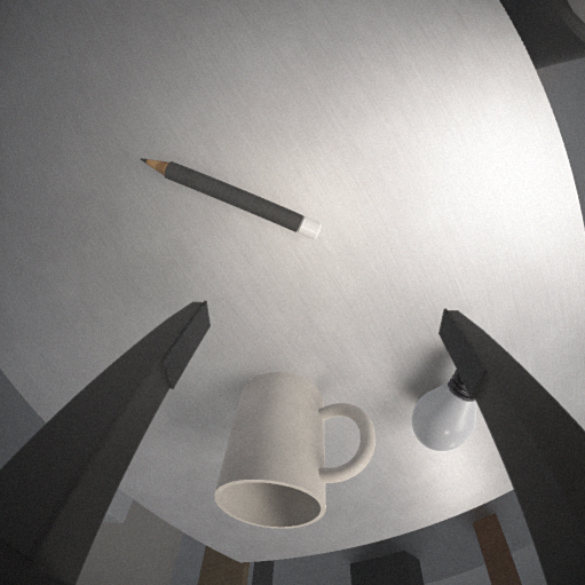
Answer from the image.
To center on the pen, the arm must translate left.
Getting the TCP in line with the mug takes 2.3 centimeters left and 10.3 centimeters down.
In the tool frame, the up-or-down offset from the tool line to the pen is 2.9 centimeters up.
